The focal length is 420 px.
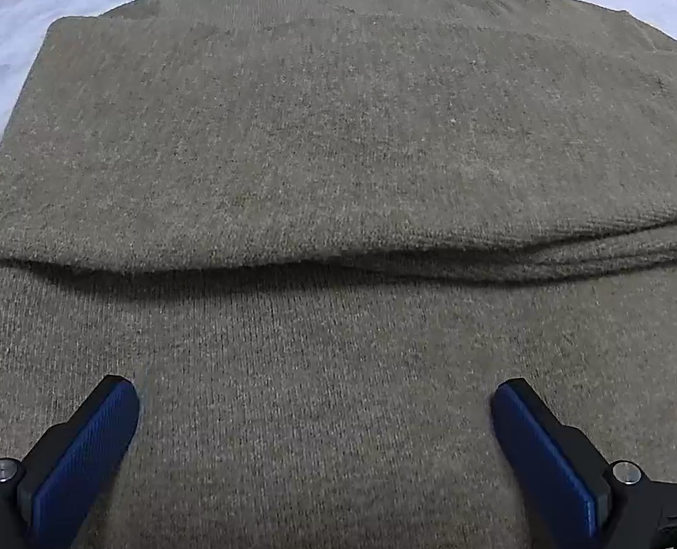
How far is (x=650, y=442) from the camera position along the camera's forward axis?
93 millimetres

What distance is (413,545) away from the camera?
8.3 centimetres

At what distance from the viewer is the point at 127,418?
92 millimetres

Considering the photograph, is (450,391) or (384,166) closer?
(450,391)

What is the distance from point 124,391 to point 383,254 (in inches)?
3.01

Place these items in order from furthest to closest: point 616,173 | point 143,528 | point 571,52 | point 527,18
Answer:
point 527,18 > point 571,52 > point 616,173 > point 143,528

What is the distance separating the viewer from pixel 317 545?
0.272 feet

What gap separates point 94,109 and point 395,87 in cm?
12.2

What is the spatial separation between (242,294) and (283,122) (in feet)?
0.210

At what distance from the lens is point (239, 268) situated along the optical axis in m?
0.119

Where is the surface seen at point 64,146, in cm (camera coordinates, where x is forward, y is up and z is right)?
(12.8, 4.7, -10.1)

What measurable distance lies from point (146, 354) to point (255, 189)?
0.056 m

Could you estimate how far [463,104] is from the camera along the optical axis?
0.152m

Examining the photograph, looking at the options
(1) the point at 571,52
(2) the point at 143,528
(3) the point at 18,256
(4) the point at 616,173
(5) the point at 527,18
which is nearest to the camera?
(2) the point at 143,528

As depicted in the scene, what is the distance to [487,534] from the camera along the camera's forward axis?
8.4 cm

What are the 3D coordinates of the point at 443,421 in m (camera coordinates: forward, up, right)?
(0.099, -0.036, 0.026)

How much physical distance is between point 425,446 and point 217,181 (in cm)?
9.4

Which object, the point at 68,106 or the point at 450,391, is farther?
the point at 68,106

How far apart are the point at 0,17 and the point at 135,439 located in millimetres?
391

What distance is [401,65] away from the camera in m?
0.161

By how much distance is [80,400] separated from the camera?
0.315 feet

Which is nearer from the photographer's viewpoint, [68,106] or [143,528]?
[143,528]

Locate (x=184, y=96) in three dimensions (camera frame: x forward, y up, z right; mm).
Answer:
(149, 70, -60)
